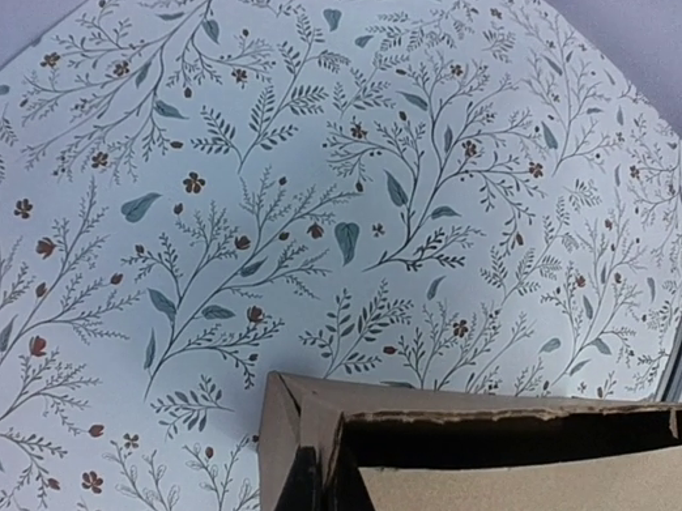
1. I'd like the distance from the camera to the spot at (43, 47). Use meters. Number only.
0.319
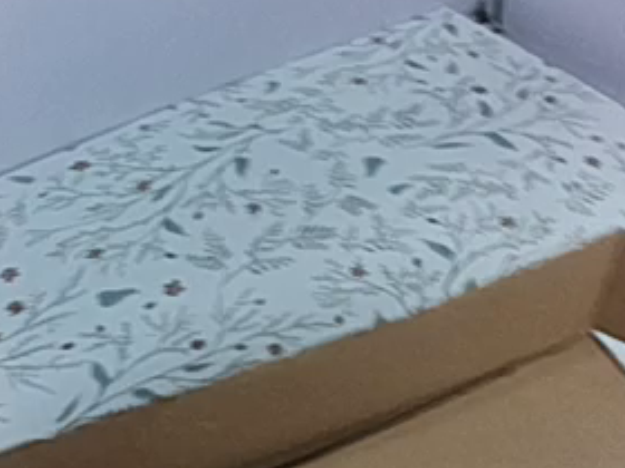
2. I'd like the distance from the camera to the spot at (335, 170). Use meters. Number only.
0.681
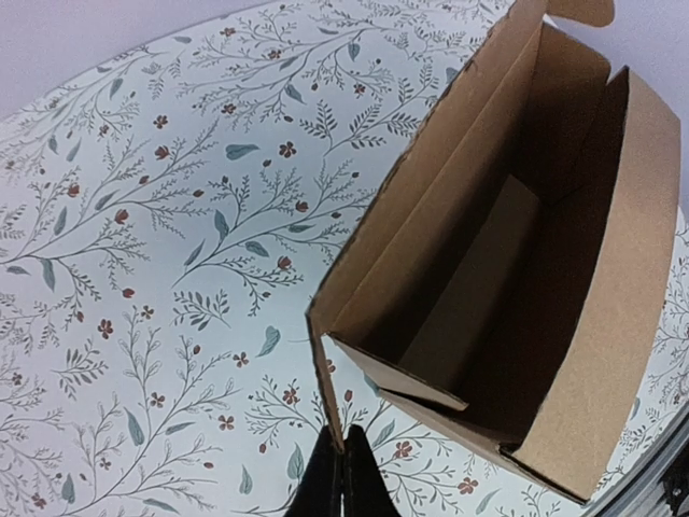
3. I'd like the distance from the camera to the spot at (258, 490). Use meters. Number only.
0.253
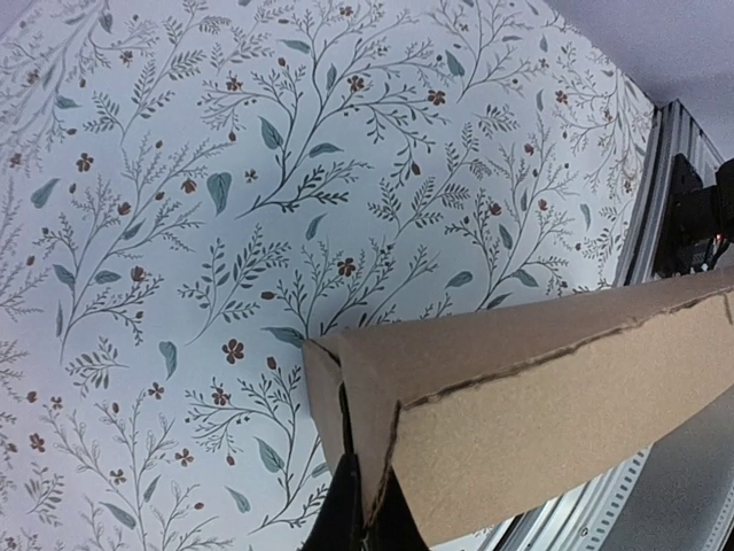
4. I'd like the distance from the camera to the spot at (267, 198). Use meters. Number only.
0.289
